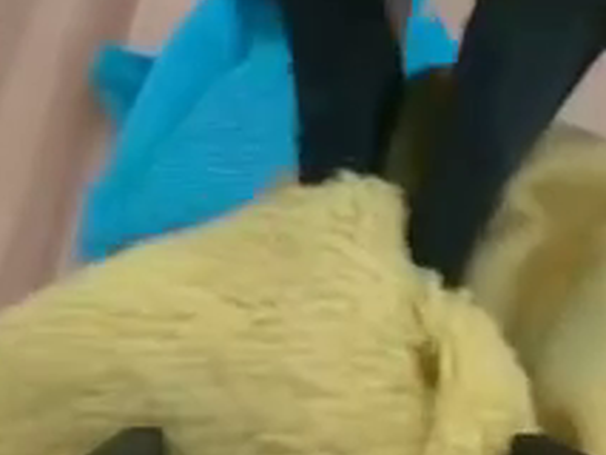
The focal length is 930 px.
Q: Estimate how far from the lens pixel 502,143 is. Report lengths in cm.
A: Around 12.9 cm.
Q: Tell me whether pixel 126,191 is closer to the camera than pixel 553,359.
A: No.
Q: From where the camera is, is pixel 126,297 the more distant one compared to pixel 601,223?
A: No.
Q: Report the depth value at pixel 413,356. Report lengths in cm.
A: Around 11.5 cm.
